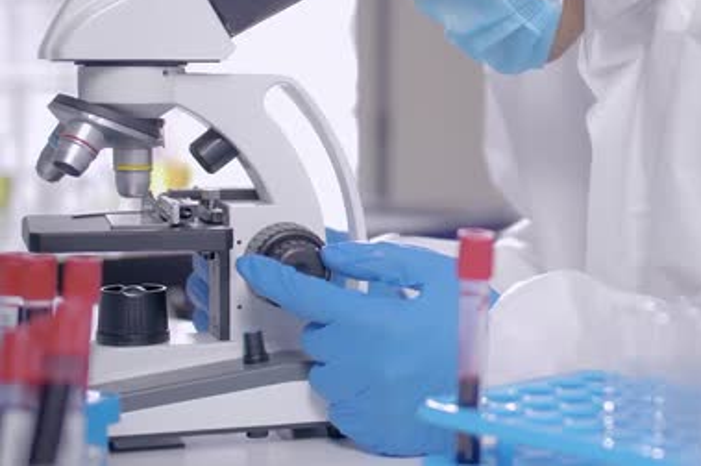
will need to grip the blue latex glove at column 374, row 339, how wide is it
Answer:
0.1 m
I'd like the distance from the camera to the blue latex glove at column 374, row 339.
Answer:
1.2 m
Which is closer: the microscope, the test tube at column 37, row 285?
Answer:
The test tube
